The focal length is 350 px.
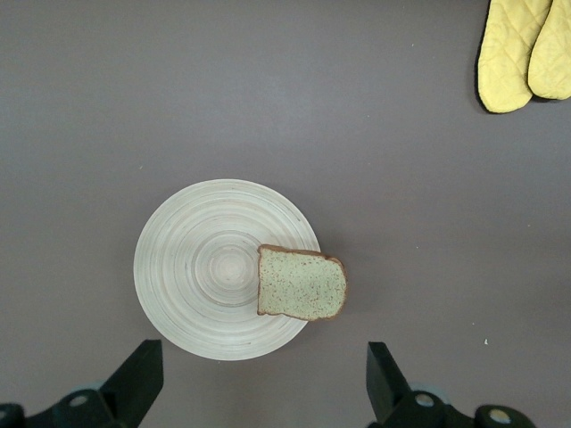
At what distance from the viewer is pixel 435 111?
55.4cm

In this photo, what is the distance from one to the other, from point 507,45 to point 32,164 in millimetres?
774

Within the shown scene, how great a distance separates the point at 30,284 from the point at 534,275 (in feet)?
2.842

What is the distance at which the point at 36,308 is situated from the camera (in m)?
0.579

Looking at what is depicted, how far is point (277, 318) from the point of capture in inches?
22.48

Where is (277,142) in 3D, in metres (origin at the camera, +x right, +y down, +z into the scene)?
(-0.018, -0.121, 0.554)

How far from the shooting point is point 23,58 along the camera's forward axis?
0.518 meters

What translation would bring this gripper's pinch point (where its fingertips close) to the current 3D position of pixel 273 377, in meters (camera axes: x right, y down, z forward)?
(-0.016, 0.224, 0.452)

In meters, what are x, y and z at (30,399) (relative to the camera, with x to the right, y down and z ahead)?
(-0.452, 0.320, 0.603)

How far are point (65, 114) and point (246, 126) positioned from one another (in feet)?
0.924

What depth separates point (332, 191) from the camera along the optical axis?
569mm

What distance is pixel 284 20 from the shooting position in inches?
20.64

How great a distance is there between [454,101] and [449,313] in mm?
362

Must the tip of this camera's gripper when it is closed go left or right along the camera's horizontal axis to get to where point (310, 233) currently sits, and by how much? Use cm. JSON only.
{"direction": "right", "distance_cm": 4.4}

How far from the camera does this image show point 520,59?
1.780 feet

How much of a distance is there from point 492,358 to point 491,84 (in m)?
0.478

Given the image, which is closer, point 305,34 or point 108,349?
point 305,34

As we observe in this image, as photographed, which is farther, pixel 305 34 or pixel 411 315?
pixel 411 315

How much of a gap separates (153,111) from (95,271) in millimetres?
281

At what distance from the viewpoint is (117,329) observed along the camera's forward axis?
592 millimetres

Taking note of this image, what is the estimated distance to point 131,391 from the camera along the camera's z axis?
0.395ft

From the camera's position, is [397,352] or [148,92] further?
[397,352]

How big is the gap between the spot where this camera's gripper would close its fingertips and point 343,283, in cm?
37.1

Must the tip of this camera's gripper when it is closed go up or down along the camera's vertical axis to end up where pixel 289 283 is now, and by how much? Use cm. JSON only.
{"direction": "down", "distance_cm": 4.0}

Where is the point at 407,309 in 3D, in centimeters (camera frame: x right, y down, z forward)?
(20.9, 16.2, 60.6)
